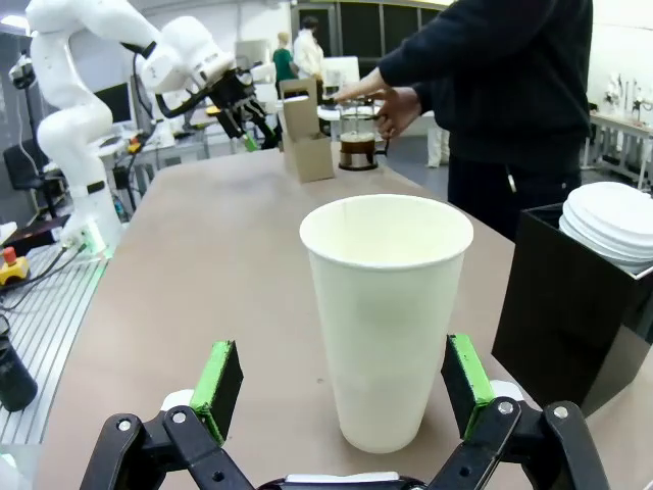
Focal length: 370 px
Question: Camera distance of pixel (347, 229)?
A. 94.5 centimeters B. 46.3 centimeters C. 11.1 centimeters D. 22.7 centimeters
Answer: D

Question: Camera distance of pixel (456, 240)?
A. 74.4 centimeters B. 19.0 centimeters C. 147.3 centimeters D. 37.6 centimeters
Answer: B

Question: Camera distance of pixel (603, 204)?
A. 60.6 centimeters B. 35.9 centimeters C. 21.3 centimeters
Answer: C

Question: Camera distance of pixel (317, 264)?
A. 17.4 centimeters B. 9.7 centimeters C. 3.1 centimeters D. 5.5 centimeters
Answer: A

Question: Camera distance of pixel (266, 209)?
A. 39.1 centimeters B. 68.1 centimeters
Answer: B

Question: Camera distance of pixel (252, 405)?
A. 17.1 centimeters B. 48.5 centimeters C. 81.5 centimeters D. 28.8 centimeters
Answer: D

